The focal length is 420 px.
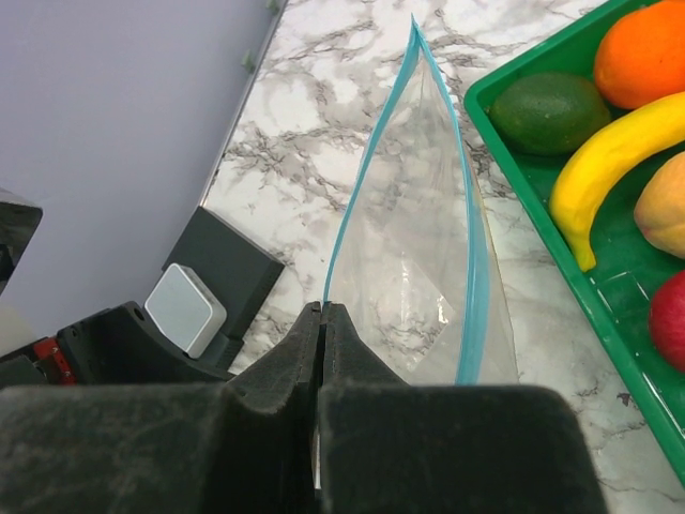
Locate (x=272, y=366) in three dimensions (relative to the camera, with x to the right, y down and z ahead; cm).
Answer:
(-1.6, 2.3, 8.9)

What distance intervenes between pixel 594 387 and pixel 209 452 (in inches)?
13.76

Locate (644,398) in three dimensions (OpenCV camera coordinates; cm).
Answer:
(17.7, 8.2, 24.5)

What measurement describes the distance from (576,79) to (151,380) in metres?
0.353

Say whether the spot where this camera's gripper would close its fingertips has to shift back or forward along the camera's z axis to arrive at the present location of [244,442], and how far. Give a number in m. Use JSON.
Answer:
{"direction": "back", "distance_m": 0.104}

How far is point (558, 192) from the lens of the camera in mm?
303

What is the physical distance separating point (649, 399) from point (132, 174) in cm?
58.8

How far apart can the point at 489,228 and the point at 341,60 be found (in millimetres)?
299

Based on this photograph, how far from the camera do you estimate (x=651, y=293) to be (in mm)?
307

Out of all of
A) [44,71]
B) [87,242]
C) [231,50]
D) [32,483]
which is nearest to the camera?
[32,483]

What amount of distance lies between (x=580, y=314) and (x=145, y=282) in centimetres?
54.9

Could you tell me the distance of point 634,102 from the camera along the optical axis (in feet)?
1.010

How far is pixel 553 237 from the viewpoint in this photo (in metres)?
0.293

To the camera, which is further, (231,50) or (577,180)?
(231,50)

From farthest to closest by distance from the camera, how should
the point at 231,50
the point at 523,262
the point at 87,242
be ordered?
the point at 231,50, the point at 87,242, the point at 523,262

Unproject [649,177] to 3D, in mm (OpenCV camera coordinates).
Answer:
(239, -65, 326)

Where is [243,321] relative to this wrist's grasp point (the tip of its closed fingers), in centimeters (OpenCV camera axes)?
(-11.0, 5.0, 32.6)

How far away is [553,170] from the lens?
0.360 metres

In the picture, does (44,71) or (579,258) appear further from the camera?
(44,71)

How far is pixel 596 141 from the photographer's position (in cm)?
28.8

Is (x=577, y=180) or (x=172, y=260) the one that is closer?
(x=577, y=180)

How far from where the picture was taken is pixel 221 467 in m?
0.038

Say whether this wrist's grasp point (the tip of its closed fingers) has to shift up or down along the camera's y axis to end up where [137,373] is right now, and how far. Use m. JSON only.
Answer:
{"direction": "down", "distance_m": 0.033}

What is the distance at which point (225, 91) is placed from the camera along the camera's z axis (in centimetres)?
63.4

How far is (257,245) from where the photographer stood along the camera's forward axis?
498 mm

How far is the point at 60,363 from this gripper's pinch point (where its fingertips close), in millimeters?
105

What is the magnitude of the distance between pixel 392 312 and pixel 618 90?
0.253 m
